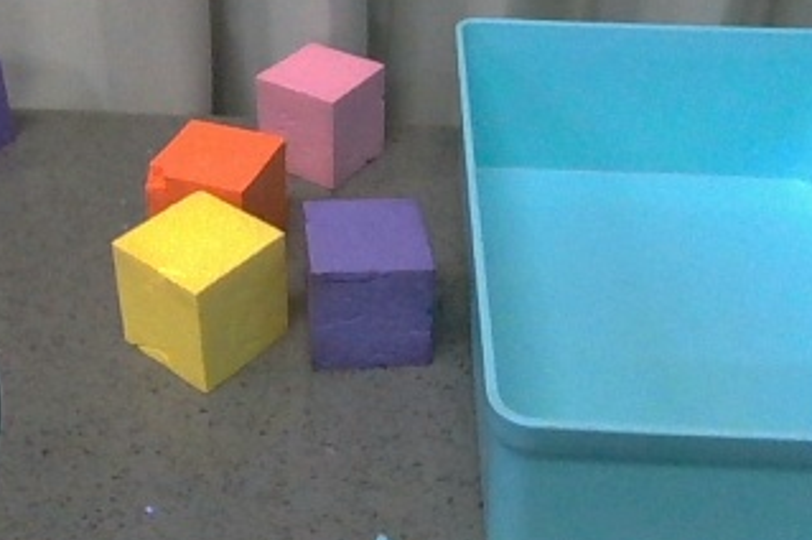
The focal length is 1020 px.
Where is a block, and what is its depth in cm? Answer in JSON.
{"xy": [199, 271], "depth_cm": 46.3}
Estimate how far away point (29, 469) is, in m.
0.44
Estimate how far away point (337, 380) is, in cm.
48.7
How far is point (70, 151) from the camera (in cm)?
67.6
